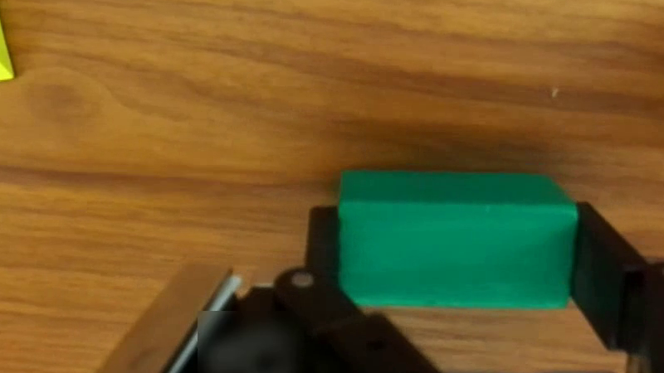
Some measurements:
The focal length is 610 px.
> the surface at [134, 56] further than 10 cm from cam
Yep.
> the surface at [480, 74] further than 7.8 cm from cam
Yep.
> the surface at [518, 297] further than 28 cm from cam
Nope.
> the green block at pixel [456, 254] further than 8 cm from cam
Yep.
> the surface at [323, 248] further than 30 cm from cam
Nope.
> the surface at [173, 322] further than 5 cm from cam
Yep.
> Depth of the surface at [491, 104] from the viewer? Tell me briefly.
17.2 cm or so.
> Please estimate how far the green block at pixel [456, 254] lies from the surface at [518, 297]. Tell me briefly.
Roughly 2.0 cm in a straight line.
